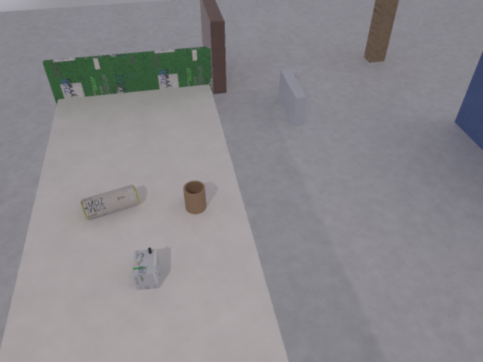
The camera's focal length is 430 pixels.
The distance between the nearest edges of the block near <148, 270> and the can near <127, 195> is 17 cm.
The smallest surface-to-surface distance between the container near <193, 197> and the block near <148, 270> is 16 cm.
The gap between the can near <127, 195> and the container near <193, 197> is 11 cm.
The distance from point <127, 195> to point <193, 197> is 17 cm.
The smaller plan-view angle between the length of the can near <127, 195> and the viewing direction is 64 deg.
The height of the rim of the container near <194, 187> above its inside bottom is 6 cm.
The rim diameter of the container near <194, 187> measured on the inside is 4 cm.
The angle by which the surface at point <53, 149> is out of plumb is 90 deg.
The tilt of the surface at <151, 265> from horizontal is 0 deg.
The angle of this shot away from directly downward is 48 deg.
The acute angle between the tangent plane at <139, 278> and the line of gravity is 1 deg.
